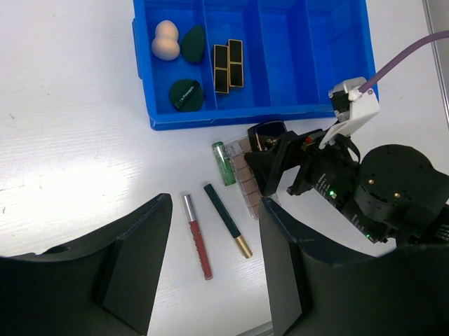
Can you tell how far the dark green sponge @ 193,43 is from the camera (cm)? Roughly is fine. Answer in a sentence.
The dark green sponge @ 193,43 is at a depth of 40 centimetres.
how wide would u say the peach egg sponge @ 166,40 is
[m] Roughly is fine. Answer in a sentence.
To fit around the peach egg sponge @ 166,40, the fingers should spread 0.03 metres.
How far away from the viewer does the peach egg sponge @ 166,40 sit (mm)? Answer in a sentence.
The peach egg sponge @ 166,40 is at a depth of 375 millimetres.
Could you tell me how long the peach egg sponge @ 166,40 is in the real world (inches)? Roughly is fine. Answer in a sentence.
Lengthwise, the peach egg sponge @ 166,40 comes in at around 2 inches.
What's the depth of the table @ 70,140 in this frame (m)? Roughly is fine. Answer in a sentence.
The camera is separated from the table @ 70,140 by 0.37 metres.
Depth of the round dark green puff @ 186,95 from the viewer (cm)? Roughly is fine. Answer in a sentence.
From the lens, the round dark green puff @ 186,95 is about 40 centimetres away.
